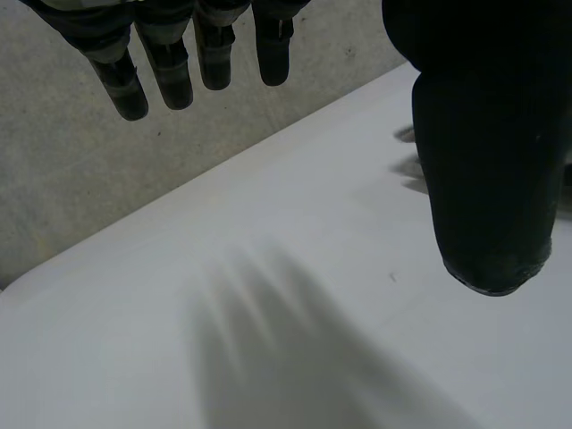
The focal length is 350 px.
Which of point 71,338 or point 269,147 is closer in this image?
point 71,338

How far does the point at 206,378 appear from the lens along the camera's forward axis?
0.211 metres

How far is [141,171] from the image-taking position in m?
0.628

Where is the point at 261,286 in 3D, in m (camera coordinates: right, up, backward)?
(-0.019, -0.053, -0.267)

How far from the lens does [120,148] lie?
23.81 inches

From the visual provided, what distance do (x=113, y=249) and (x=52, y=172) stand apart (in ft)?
0.643

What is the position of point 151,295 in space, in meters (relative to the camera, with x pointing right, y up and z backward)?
(-0.128, -0.074, -0.332)

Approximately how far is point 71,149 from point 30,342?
1.112 ft

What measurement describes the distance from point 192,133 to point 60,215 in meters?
0.267

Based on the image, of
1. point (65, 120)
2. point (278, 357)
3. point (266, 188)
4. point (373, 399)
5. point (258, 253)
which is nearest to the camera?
point (373, 399)

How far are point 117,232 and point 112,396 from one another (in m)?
0.386

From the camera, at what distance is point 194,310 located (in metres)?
0.278

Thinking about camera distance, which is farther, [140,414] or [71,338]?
[71,338]

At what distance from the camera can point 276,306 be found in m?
0.241

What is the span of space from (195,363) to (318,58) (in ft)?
2.116

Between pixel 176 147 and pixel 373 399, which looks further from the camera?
pixel 176 147

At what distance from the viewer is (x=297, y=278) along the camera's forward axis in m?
0.258

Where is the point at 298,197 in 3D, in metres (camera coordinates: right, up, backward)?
(0.012, 0.022, -0.376)

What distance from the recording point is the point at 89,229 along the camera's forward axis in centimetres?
61.9

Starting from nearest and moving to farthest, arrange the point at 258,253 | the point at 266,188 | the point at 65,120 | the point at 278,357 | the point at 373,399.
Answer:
1. the point at 373,399
2. the point at 278,357
3. the point at 258,253
4. the point at 266,188
5. the point at 65,120

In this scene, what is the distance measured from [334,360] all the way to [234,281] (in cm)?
12.7

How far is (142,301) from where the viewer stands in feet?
1.080

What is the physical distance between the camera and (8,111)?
529 mm
